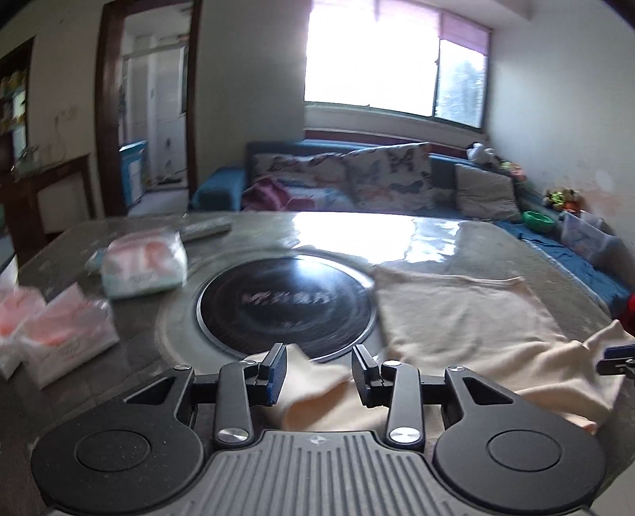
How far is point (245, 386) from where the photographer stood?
8.9 centimetres

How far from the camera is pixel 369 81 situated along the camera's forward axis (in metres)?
2.339

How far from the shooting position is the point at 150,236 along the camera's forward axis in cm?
36.5

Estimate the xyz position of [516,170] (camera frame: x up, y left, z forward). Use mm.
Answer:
(993, -1814, 2120)

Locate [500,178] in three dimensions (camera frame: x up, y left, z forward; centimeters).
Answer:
(81.9, -148.1, 197.1)

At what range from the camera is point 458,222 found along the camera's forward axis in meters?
0.718

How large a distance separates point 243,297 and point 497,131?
10.659 feet

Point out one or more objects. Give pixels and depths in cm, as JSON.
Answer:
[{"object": "cream garment", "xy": [456, 313], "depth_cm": 36.1}, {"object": "round black hob plate", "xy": [285, 306], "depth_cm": 37.7}, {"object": "remote", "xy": [204, 229], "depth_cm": 53.3}, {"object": "blue sofa", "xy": [225, 188], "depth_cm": 131.8}]

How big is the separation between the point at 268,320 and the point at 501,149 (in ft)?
10.372

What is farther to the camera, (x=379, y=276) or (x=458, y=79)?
(x=458, y=79)

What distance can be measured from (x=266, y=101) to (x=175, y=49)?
236.0 centimetres

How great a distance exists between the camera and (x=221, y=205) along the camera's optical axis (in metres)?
1.253

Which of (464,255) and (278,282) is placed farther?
(464,255)

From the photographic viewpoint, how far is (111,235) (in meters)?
0.533

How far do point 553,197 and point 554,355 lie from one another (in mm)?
2314

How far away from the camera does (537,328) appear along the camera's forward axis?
335mm

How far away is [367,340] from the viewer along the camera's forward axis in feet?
1.074

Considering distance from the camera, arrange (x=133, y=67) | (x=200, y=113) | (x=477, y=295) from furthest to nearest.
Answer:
(x=133, y=67) > (x=200, y=113) > (x=477, y=295)
